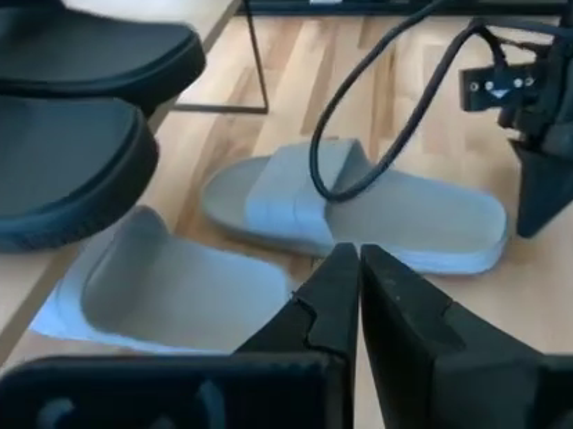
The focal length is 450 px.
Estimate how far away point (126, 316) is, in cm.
35.2
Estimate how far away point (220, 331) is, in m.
0.341
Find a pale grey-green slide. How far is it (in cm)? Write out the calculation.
Pixel: (433, 220)
Edge pixels: (214, 176), (502, 248)
Size in the image = sqrt((502 - 214)^2 + (248 - 176)^2) = 297 px
Actual size ≈ 27.1 cm
Distance = focal length * actual size / size in the image = 450 * 27.1 / 297 = 41.1 cm
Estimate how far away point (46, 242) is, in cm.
20.1
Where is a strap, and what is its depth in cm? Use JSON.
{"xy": [274, 220], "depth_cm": 37.3}
